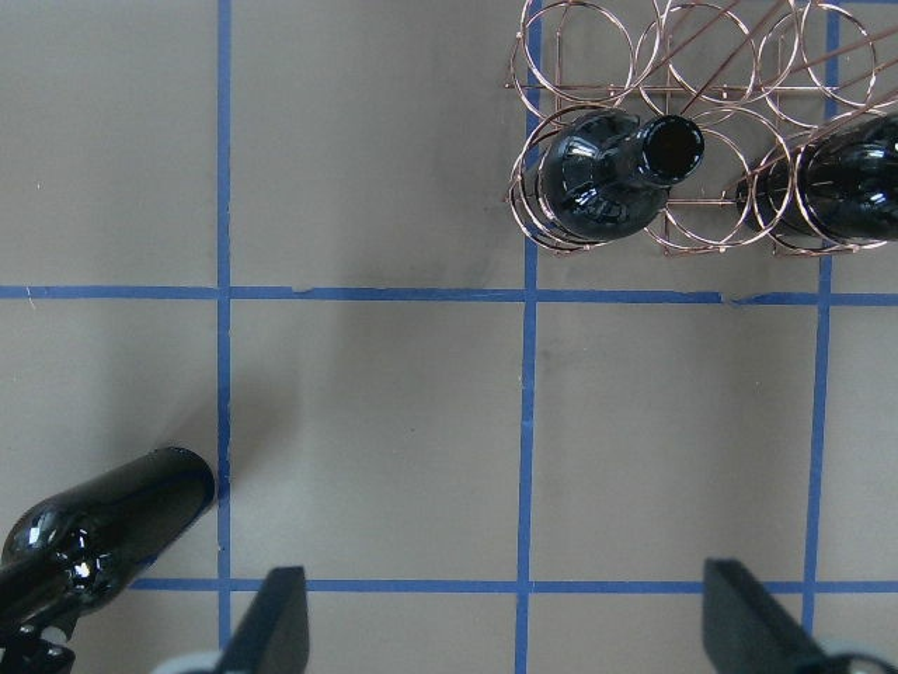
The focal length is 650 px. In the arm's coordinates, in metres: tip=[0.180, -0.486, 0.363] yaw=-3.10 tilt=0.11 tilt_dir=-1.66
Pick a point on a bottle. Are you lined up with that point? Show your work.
Bottle: at (597, 188)
Going straight down, the gripper lands at: (462, 409)
Error right in the image ~ 0.068 m
Error up in the image ~ 0.133 m
Image right, in the arm's axes = (cos(yaw), sin(yaw)) = (cos(-3.10), sin(-3.10)) = (-0.999, -0.042)
Image up, in the arm's axes = (-sin(yaw), cos(yaw)) = (0.042, -0.999)
Move = error right * image right + error up * image up = 0.068 * (-0.999, -0.042) + 0.133 * (0.042, -0.999) = (-0.062, -0.136) m
Goal = tip + move = (0.180, -0.486) + (-0.062, -0.136) = (0.118, -0.622) m
Length of the move = sqrt((-0.062)**2 + (-0.136)**2) = 0.149 m
Lined up (within 0.02 m)? 0.149 >= 0.02, so no
